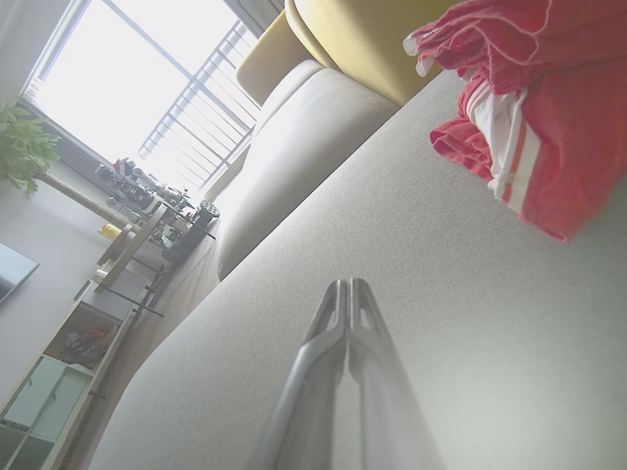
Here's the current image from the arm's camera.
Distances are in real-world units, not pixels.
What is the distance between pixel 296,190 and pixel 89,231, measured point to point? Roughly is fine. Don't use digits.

Two hundred eighty-five centimetres

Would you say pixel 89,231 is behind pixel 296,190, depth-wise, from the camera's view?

Yes

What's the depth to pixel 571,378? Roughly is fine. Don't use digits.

Twelve centimetres

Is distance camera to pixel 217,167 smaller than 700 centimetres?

Yes

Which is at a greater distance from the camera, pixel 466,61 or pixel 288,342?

Pixel 288,342

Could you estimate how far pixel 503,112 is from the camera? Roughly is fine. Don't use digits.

Twenty centimetres

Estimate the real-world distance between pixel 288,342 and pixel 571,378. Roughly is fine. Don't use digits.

Twenty centimetres

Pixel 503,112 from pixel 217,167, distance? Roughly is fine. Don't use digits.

Three hundred thirty centimetres

